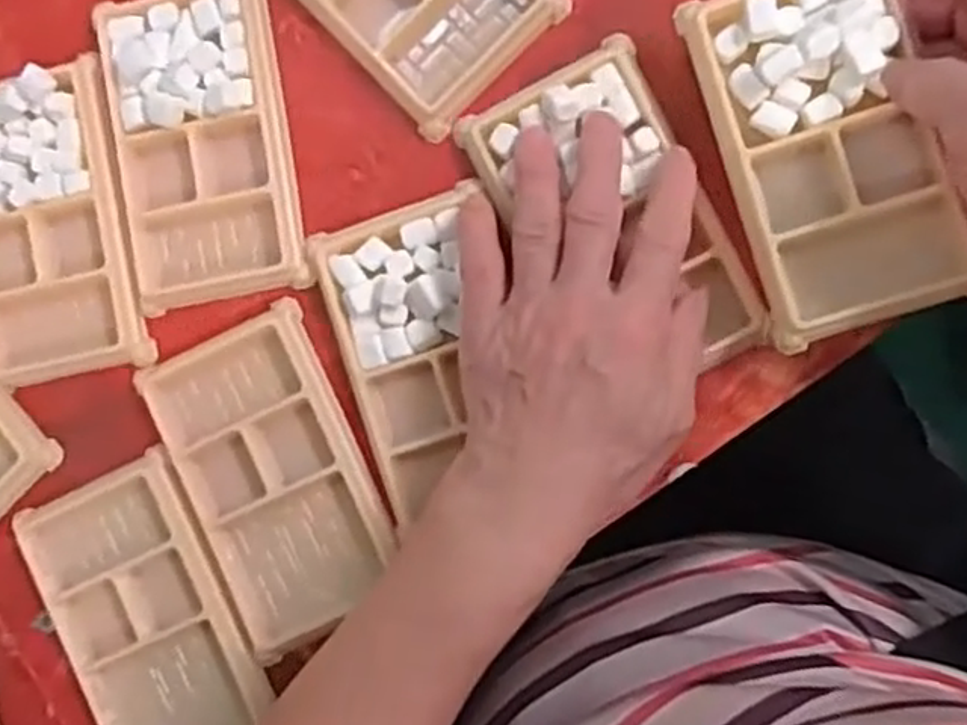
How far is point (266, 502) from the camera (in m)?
0.423
